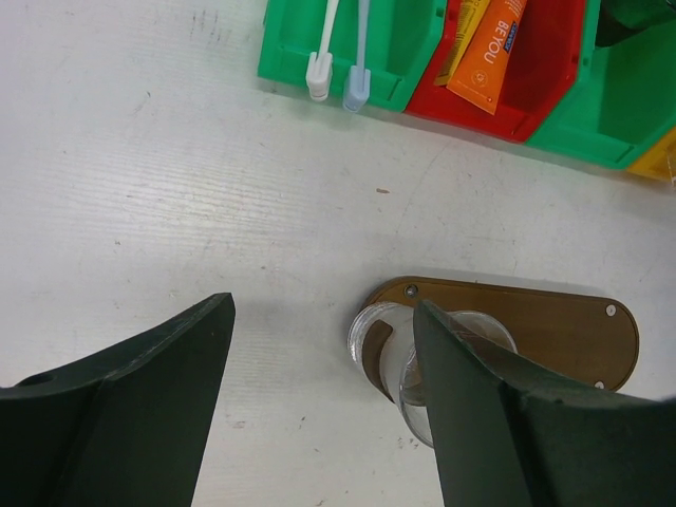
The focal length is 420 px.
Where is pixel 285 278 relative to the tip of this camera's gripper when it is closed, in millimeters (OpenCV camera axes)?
(-37, 0, 197)

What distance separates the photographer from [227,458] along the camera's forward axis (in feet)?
1.112

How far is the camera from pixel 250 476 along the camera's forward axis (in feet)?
1.131

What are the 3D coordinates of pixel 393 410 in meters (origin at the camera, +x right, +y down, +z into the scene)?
(0.053, 0.139, 0.379)

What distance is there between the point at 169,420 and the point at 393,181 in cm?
30.8

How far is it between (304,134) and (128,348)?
28.1cm

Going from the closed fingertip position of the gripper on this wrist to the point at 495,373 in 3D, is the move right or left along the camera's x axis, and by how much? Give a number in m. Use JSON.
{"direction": "right", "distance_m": 0.036}

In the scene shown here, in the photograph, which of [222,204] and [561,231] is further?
[561,231]

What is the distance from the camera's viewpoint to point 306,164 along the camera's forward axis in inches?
13.69

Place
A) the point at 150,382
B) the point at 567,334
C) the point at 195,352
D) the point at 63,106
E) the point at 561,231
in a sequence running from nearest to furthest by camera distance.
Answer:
1. the point at 150,382
2. the point at 195,352
3. the point at 63,106
4. the point at 567,334
5. the point at 561,231

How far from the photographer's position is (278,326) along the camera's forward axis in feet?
1.136

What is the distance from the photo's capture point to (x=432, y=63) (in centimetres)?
30.8

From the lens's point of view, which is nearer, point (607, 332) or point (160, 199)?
point (160, 199)

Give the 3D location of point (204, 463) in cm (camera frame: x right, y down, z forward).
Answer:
(-10.6, 16.6, 33.4)

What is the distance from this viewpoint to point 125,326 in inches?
12.33

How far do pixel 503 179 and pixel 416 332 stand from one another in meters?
0.309

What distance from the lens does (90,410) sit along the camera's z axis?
0.065 meters

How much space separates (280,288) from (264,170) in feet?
0.321

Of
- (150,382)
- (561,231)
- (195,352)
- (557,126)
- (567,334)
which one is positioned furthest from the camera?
(561,231)

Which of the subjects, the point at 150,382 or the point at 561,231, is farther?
the point at 561,231

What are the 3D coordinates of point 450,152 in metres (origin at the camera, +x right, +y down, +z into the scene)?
(0.107, -0.098, 0.385)

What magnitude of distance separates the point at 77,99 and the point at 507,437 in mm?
347

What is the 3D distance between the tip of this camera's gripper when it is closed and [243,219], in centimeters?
20.4

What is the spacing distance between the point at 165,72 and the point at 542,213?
1.205 feet

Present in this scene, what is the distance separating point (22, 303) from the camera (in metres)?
0.293

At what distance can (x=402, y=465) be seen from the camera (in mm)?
384

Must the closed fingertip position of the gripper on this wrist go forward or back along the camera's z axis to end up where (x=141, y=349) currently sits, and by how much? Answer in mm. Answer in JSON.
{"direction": "back", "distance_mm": 56}
